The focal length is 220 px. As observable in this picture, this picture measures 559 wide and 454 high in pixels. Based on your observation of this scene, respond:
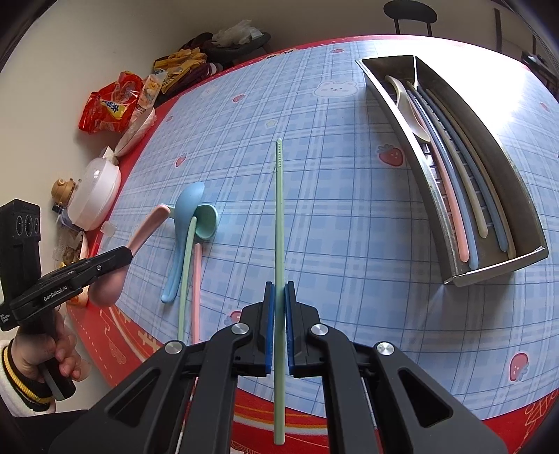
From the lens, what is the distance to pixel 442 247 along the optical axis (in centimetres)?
11.7

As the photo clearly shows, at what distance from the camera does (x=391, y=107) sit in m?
0.15

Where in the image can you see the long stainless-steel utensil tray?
[496,273]

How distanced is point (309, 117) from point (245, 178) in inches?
4.53

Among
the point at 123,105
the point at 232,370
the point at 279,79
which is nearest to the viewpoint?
the point at 232,370

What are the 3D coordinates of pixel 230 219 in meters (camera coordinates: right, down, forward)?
(-0.051, -0.014, 0.227)

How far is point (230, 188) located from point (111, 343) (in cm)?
33.1

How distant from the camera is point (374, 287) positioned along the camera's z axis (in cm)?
14.4

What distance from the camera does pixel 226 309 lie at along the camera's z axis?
0.19m

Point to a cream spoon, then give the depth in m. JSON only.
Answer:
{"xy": [409, 105], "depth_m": 0.174}

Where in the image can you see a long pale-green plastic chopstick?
(278, 217)

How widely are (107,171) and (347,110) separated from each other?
549mm

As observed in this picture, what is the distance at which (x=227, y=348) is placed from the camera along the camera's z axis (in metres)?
0.07

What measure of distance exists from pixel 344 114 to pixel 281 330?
241 mm

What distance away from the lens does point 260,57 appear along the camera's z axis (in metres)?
0.43

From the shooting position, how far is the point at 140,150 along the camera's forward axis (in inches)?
19.02

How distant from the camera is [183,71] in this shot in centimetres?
62.0

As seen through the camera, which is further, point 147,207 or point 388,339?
point 147,207

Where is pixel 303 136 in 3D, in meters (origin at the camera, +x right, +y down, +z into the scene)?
(0.029, -0.112, 0.234)

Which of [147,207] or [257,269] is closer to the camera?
[257,269]

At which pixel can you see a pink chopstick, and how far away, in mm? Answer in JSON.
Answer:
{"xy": [196, 290], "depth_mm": 205}
